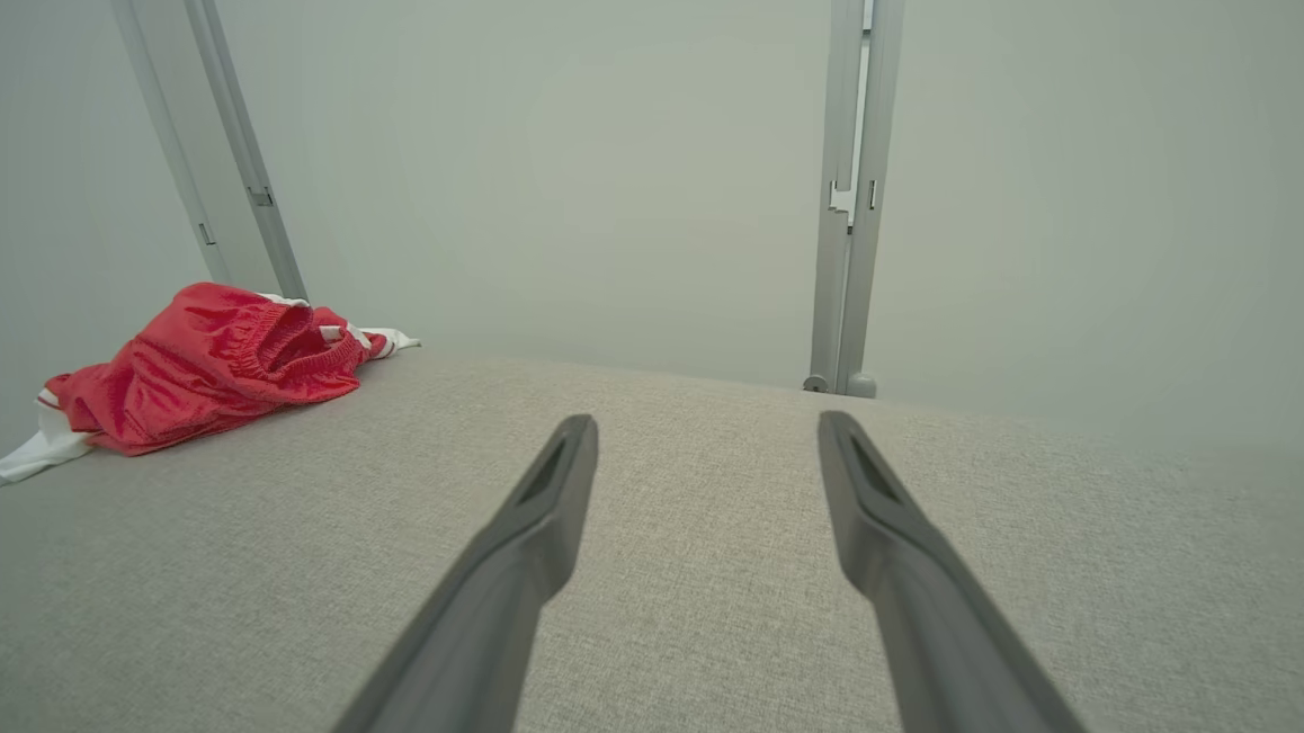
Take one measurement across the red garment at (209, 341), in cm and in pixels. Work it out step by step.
True span ≈ 12.7 cm
Endpoints: (193, 284), (235, 427)
Span in pixels = √((235 - 193)² + (427 - 284)²) = 149 px
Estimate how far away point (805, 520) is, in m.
0.313
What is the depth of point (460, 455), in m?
0.388
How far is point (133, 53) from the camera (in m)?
0.759
